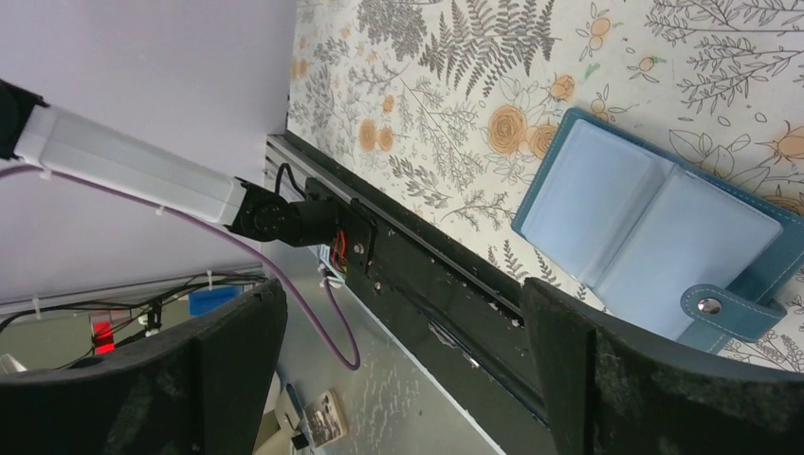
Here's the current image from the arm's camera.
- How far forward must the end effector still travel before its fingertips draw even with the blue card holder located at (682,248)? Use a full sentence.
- The axial distance from the jaws to the blue card holder located at (682,248) is 5.8 cm.
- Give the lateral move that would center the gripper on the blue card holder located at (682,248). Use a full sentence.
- The left/right displacement of the blue card holder located at (682,248) relative to the tool tip is 15.6 cm to the right.
